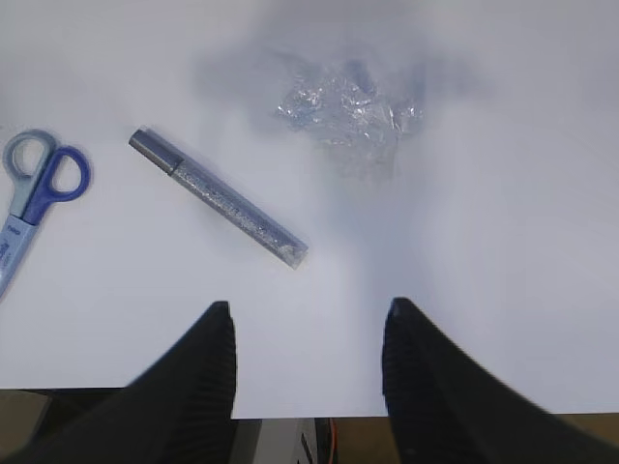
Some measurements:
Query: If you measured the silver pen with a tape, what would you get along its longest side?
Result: 5.1 inches
